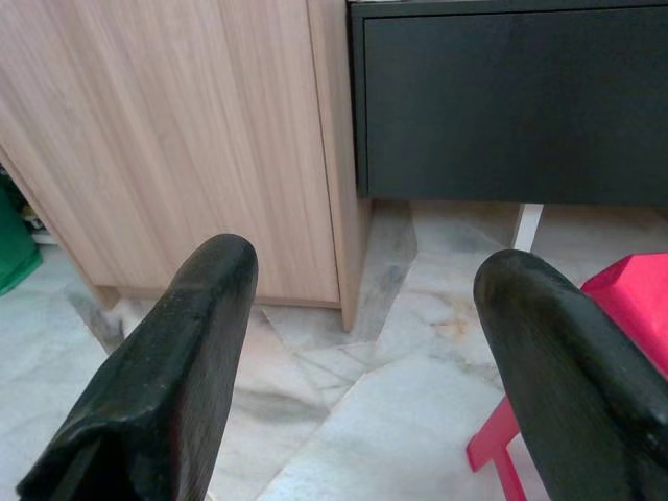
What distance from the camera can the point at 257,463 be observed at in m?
0.687

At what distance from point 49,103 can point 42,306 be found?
1.918ft

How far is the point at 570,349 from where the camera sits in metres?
0.067

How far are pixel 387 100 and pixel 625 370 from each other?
0.701 m

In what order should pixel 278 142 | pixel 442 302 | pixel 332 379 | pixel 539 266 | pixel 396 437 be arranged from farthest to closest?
1. pixel 442 302
2. pixel 332 379
3. pixel 396 437
4. pixel 278 142
5. pixel 539 266

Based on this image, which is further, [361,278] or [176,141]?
[361,278]

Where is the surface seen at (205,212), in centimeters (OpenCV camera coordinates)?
(-22.3, -6.2, 71.3)

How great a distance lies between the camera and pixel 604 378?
61 millimetres

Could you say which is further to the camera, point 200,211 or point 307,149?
point 200,211

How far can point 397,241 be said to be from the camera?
3.589 ft

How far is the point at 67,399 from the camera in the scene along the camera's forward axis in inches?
31.30

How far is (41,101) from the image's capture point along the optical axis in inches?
24.07

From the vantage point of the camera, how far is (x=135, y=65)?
552 mm

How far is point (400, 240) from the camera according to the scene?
1097mm

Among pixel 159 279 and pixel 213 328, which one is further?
pixel 159 279

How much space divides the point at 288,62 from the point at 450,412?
0.612 metres

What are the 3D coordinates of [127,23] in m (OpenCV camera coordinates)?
(-0.258, -0.278, 0.516)

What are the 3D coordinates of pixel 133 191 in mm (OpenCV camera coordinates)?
(-341, -97, 704)

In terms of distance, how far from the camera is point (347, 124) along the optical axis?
26.99 inches

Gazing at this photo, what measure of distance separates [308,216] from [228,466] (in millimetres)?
428

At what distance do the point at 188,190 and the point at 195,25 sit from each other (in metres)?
0.259

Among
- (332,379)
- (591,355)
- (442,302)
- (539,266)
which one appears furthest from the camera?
(442,302)

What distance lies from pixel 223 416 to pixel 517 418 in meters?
0.061
